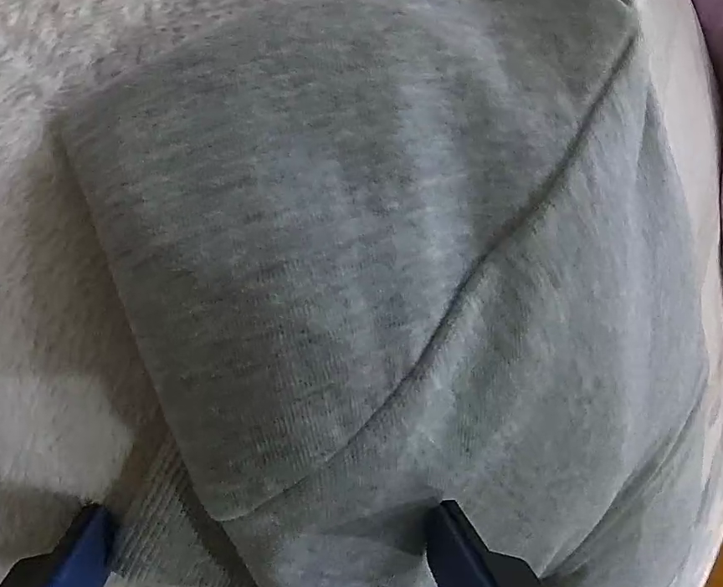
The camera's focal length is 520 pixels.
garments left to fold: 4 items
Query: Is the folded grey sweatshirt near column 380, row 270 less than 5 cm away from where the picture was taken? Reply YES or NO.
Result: NO
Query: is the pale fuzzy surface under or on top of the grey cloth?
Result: under
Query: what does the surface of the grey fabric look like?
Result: it has a soft, heathered look with fine knit lines.
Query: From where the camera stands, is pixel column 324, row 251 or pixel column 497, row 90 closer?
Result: Pixel column 324, row 251
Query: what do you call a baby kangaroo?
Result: a joey
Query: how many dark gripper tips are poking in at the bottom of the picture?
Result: two
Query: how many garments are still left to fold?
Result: there are 4 items left to fold.
